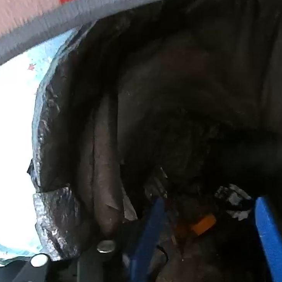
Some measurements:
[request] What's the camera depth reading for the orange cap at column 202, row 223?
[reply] 0.225 m.
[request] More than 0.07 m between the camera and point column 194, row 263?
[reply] Yep.
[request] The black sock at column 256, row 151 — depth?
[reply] 0.222 m.
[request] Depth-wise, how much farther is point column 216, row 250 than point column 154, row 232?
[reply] 0.097 m.
